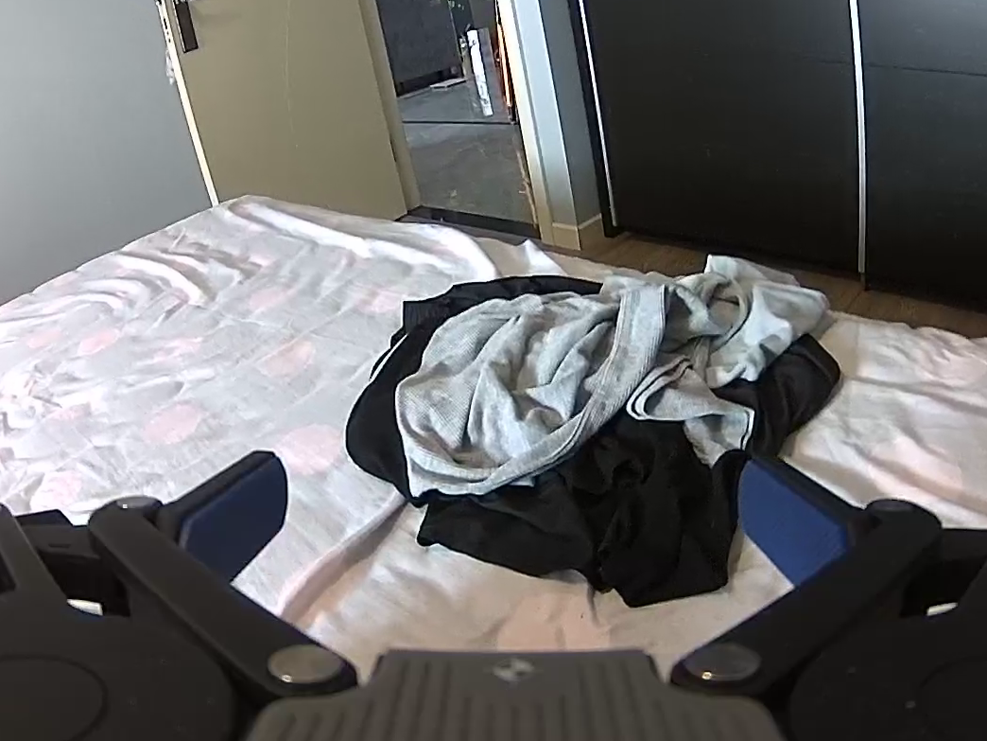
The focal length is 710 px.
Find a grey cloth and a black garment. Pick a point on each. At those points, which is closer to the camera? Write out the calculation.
Grey cloth: pixel (515, 380), depth ≈ 55.7 cm
Black garment: pixel (631, 513), depth ≈ 42.9 cm
Comparison: 42.9 < 55.7
Closer to the camera: black garment
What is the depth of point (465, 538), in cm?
45.1
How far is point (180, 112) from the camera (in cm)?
196.4
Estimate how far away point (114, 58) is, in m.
1.808
